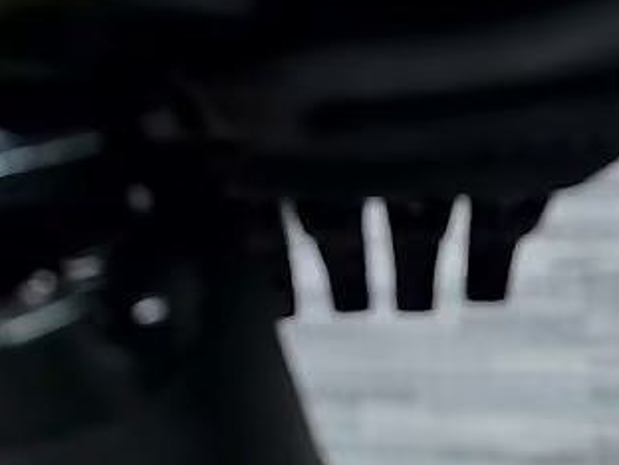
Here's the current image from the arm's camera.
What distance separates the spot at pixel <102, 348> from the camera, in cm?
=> The depth is 7.0 centimeters.
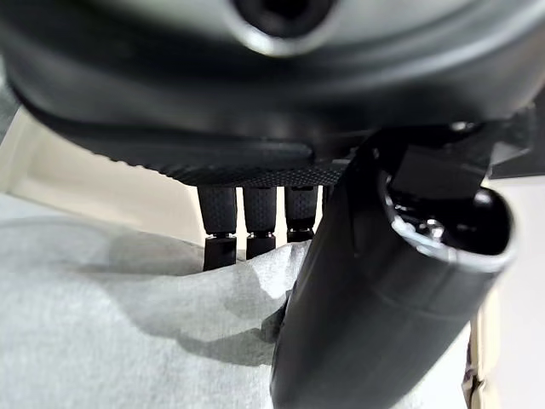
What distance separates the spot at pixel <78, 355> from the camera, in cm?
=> The depth is 11.7 centimeters.
